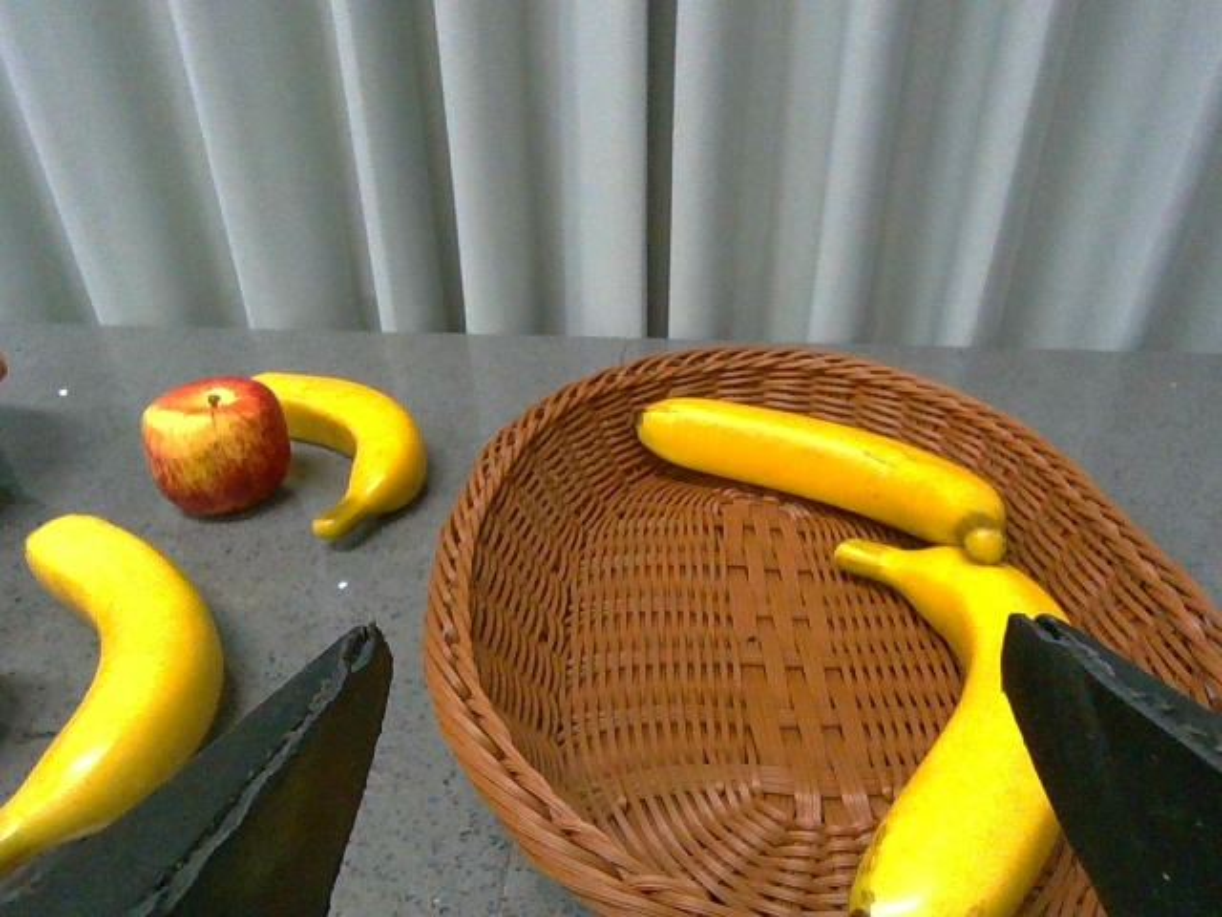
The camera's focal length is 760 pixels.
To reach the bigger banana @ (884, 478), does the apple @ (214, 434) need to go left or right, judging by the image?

right

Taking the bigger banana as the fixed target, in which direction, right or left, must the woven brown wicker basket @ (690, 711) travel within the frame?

right

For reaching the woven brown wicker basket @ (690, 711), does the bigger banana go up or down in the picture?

down

